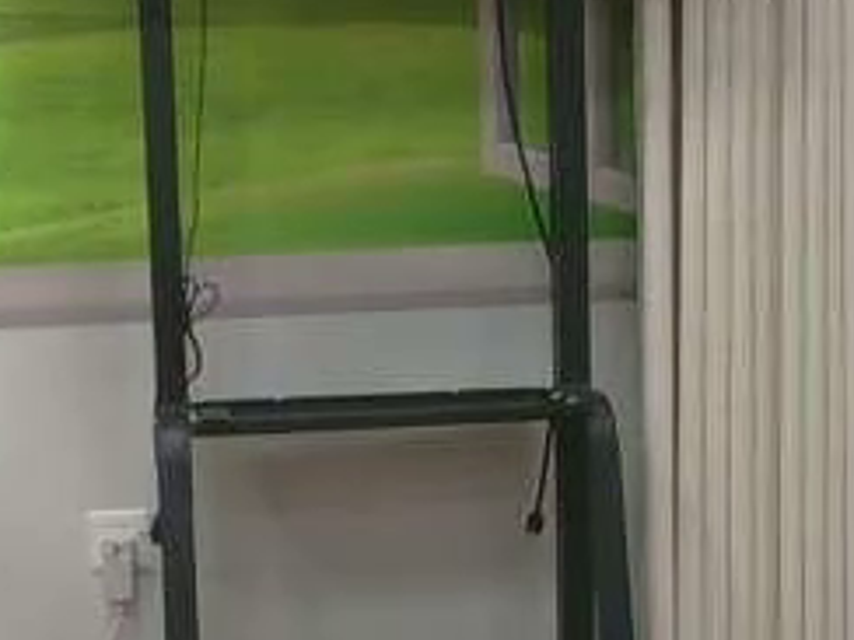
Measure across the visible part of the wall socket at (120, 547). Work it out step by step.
Physical size ≈ 13.5 cm
Endpoints: (120, 512), (120, 610)
Size in pixels = 610 − 512 = 98 px
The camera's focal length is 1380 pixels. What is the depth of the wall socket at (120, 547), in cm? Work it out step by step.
Distance from the camera = focal length × physical size / size in pixels = 1380 × 13.5 / 98 = 190.1 cm
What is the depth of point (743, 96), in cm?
171.8
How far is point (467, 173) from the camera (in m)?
1.863
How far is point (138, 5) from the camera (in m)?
1.698
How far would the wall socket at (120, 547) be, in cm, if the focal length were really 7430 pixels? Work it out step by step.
Distance from the camera = focal length × physical size / size in pixels = 7430 × 13.5 / 98 = 1023.5 cm
